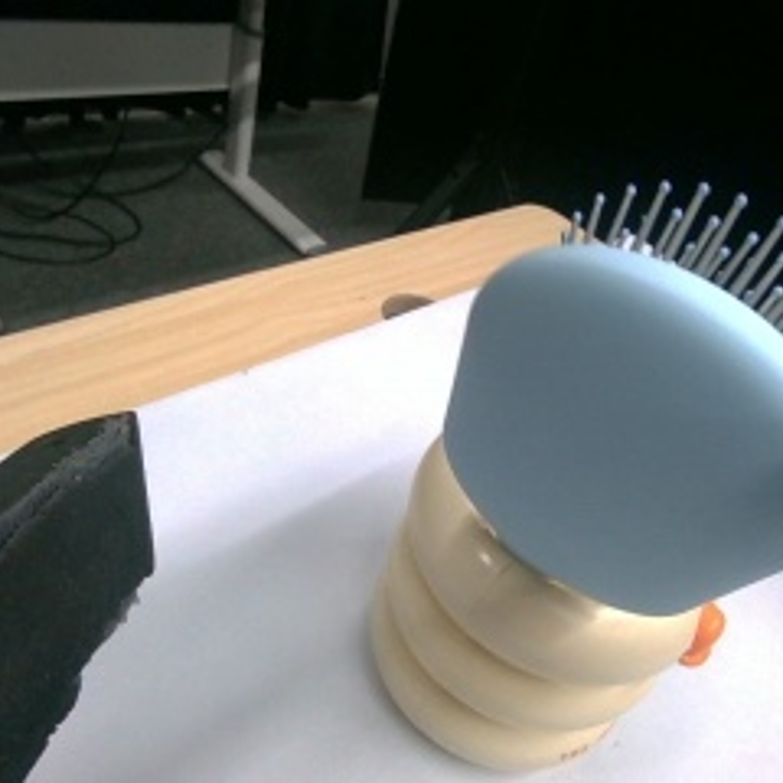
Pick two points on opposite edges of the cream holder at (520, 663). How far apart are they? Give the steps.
Actual size ≈ 8.9 cm
Edge pixels: (390, 563), (627, 707)
Size in the image = √((627 - 390)² + (707 - 563)²) = 277 px
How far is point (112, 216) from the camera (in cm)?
159.0
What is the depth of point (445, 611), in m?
0.220
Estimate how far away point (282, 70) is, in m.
2.111
